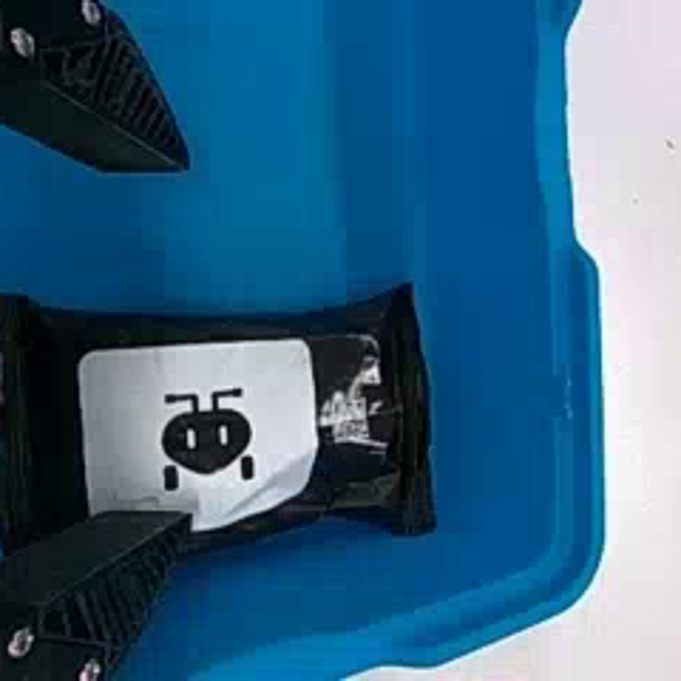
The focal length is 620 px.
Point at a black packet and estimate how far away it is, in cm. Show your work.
Position in the image: (242, 421)
Edges: (208, 320), (212, 547)
Span in pixels = √((212 - 208)² + (547 - 320)²) = 227 px
Physical span ≈ 6.7 cm
Distance = focal length · physical span / span in pixels = 620 · 6.7 / 227 = 18.3 cm
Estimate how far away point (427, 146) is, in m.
0.25
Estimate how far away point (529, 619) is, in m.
0.19
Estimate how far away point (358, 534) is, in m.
0.22
